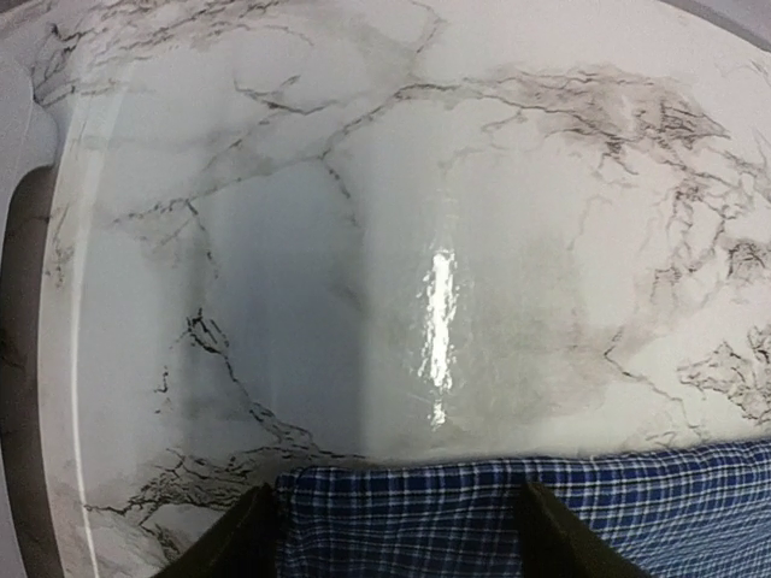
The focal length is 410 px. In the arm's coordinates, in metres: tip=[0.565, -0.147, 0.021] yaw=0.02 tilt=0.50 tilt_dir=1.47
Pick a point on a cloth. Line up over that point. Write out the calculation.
Cloth: pixel (683, 512)
Spot straight below the gripper: (396, 507)
Error right in the picture: about 0.088 m
Error up in the picture: about -0.016 m
Picture right, in the arm's axes = (cos(yaw), sin(yaw)) = (cos(0.02), sin(0.02)) = (1.000, 0.020)
Picture up, in the arm's axes = (-sin(yaw), cos(yaw)) = (-0.020, 1.000)
Move = error right * picture right + error up * picture up = 0.088 * (1.000, 0.020) + (-0.016) * (-0.020, 1.000) = (0.088, -0.014) m
Goal = tip + move = (0.565, -0.147) + (0.088, -0.014) = (0.653, -0.161) m
Distance to move = sqrt(0.088^2 + (-0.014)^2) = 0.089 m
Lined up already (within 0.02 m)? 0.089 >= 0.02, so no
